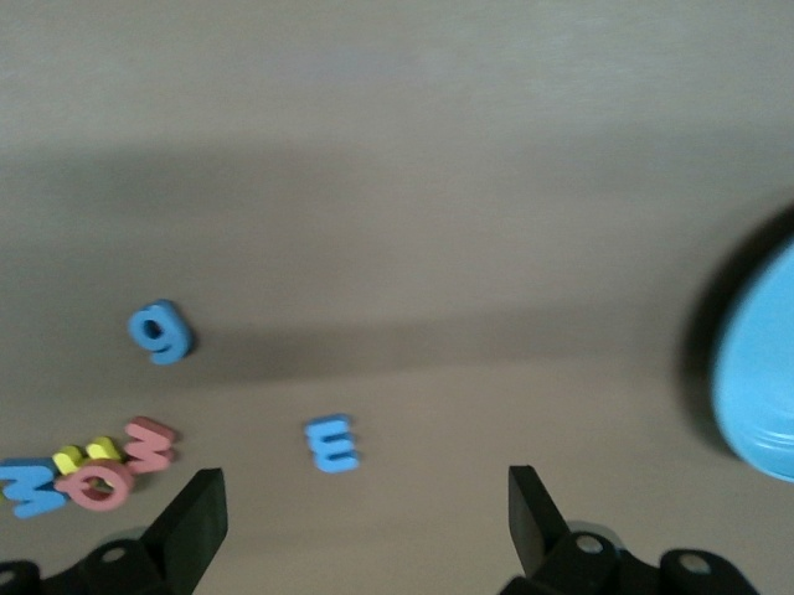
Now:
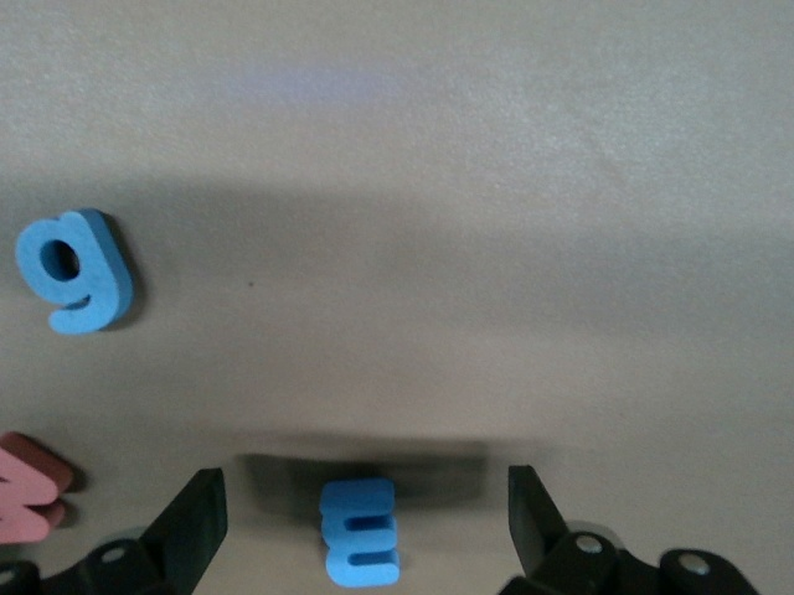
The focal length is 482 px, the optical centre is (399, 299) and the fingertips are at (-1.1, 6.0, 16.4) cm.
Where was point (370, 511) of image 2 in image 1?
[334, 431]
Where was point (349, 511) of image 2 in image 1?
[322, 432]
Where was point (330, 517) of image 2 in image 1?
[313, 437]
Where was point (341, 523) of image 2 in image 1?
[319, 439]
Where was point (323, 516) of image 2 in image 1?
[308, 437]
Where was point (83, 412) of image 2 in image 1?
[174, 401]
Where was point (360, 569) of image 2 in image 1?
[334, 462]
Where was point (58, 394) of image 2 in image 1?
[159, 394]
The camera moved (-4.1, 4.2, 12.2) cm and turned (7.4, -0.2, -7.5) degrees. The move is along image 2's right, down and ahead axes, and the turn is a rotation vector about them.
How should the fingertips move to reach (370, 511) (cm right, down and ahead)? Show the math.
In image 1: (334, 431)
Lens distortion: small
With the camera's turn undone = (334, 431) rotated by (-7.4, 0.2, 7.5) degrees = (311, 490)
Disparity in x = 311 − 370 = -59 px
Pixels from centre = 311 − 399 = -88 px
Depth = (focal length × move right − pixels from centre × move ahead) ÷ disparity = (482 × (-4.1) − (-88) × 12.2) ÷ (-59) = (-1976.2 − (-1073.6)) ÷ (-59) = -902.6 ÷ (-59) = 15.3 cm
Right of the camera = (x − centre x) × depth ÷ focal length = (370 − 399) × 15.3 ÷ 482 = -0.9 cm
Down from the camera = (y − centre y) × depth ÷ focal length = (511 − 299) × 15.3 ÷ 482 = 6.7 cm
From the fingertips = (right, down, depth) − fingertips = (-0.9, 6.7, 15.3) − (-1.1, 6.0, 16.4) = (0.2, 0.7, -1.1) cm
If I closed now, would that point be between the fingertips? yes
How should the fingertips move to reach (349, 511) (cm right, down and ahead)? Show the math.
In image 1: (322, 432)
Lens distortion: small
With the camera's turn undone = (322, 432) rotated by (-7.4, 0.2, 7.5) degrees = (299, 490)
Disparity in x = 299 − 349 = -50 px
Pixels from centre = 299 − 399 = -100 px
Depth = (focal length × move right − pixels from centre × move ahead) ÷ disparity = (482 × (-4.1) − (-100) × 12.2) ÷ (-50) = (-1976.2 − (-1220)) ÷ (-50) = -756.2 ÷ (-50) = 15.1 cm
Right of the camera = (x − centre x) × depth ÷ focal length = (349 − 399) × 15.1 ÷ 482 = -1.6 cm
Down from the camera = (y − centre y) × depth ÷ focal length = (511 − 299) × 15.1 ÷ 482 = 6.6 cm
From the fingertips = (right, down, depth) − fingertips = (-1.6, 6.6, 15.1) − (-1.1, 6.0, 16.4) = (-0.5, 0.6, -1.3) cm
If I closed now, would that point be between the fingertips? yes
